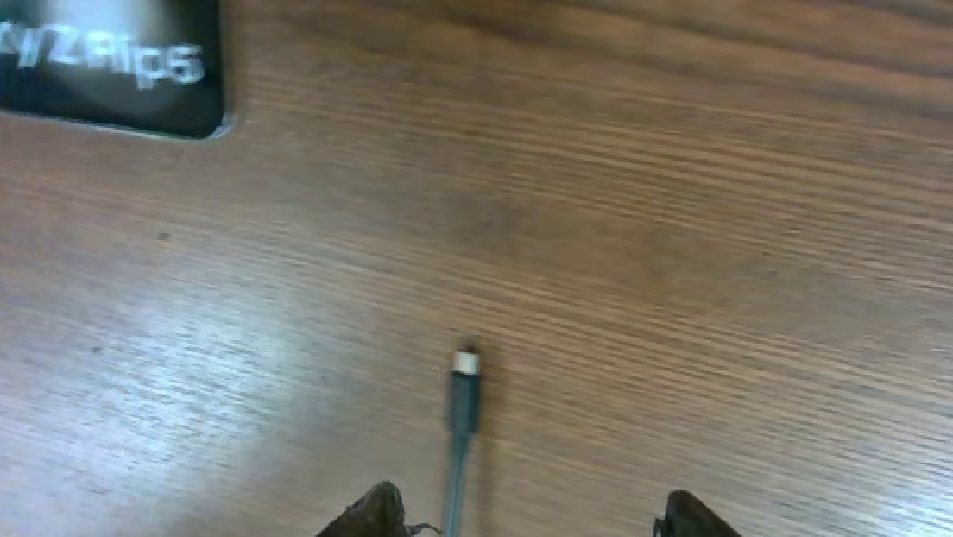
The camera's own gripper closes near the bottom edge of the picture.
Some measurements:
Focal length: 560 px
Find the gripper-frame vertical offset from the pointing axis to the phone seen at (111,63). The TCP, moving up or down in the gripper frame to center on the phone seen at (111,63), needs to go 69 millimetres up.
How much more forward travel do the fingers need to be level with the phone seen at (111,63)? The forward distance from the fingertips along the gripper's pointing direction to the phone seen at (111,63) is 131 millimetres.
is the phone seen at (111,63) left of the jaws Yes.
